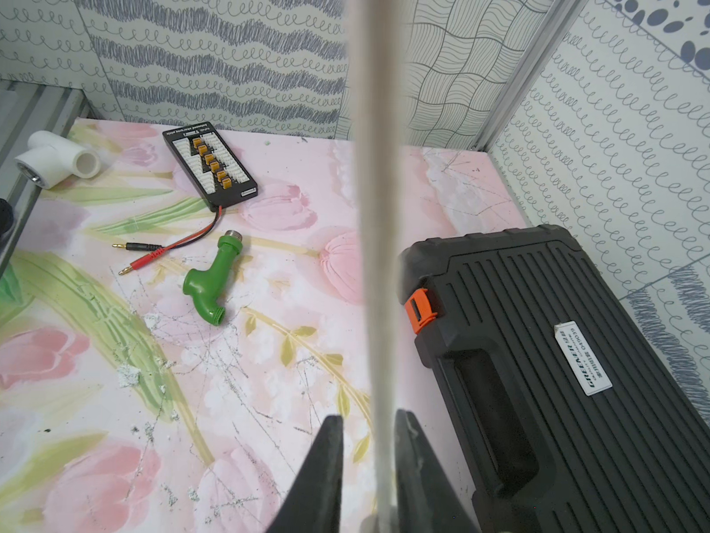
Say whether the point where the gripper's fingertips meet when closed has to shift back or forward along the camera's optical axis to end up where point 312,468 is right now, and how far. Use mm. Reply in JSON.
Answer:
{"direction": "back", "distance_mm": 24}

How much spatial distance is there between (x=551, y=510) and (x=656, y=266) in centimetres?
33.2

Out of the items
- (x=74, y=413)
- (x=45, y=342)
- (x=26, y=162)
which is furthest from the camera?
(x=26, y=162)

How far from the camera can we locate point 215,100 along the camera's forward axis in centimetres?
50.3

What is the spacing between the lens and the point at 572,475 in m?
0.25

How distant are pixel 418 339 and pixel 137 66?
0.54 metres

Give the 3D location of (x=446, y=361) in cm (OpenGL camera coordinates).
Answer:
(9.7, -9.2, -31.1)

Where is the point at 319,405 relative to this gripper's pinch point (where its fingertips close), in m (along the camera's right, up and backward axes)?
(-0.041, -0.086, -0.218)

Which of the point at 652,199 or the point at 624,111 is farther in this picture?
the point at 624,111

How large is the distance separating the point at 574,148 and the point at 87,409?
0.70m

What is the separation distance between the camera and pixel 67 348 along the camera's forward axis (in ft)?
0.96

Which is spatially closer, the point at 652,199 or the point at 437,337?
the point at 437,337

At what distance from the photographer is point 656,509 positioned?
0.838 ft

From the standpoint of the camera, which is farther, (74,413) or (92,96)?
(92,96)

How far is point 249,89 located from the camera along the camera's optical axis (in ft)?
1.63

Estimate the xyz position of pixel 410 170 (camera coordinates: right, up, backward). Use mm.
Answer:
(101, 162, -534)

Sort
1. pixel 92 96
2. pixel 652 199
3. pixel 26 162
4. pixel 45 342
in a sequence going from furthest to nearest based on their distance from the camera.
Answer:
pixel 92 96 > pixel 652 199 > pixel 26 162 > pixel 45 342

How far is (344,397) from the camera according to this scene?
1.056 ft

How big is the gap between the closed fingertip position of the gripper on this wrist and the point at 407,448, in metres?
0.02

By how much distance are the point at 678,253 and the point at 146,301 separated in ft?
2.06

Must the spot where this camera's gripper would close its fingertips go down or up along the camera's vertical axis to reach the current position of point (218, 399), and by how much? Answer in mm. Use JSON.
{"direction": "down", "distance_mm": 71}

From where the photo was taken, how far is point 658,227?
37.2 cm

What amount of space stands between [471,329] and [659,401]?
22.2cm

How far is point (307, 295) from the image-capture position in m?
0.37

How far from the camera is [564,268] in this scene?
380 millimetres

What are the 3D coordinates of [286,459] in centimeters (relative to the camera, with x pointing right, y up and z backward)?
(-6.3, -16.7, -28.5)

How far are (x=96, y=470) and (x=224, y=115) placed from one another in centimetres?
48.7
